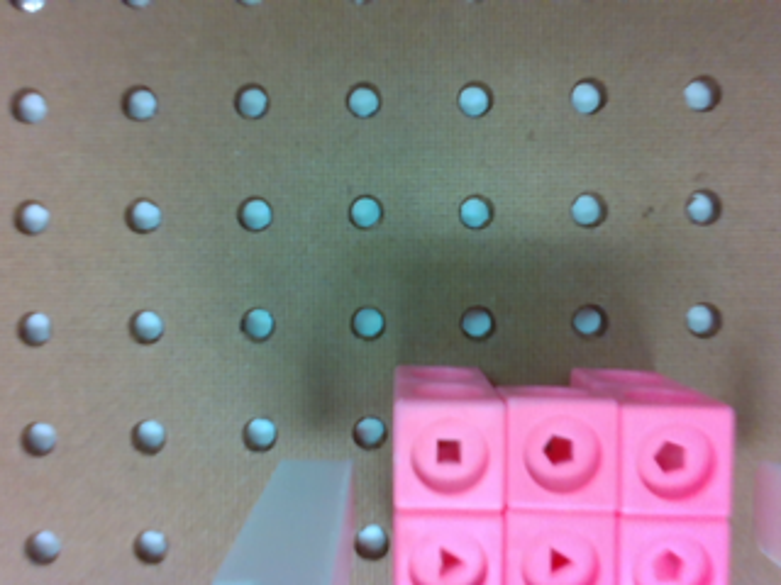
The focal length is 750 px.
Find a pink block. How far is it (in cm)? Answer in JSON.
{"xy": [447, 408], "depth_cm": 12.9}
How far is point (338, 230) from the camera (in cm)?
17.0
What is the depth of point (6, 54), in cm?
17.0
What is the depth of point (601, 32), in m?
0.168
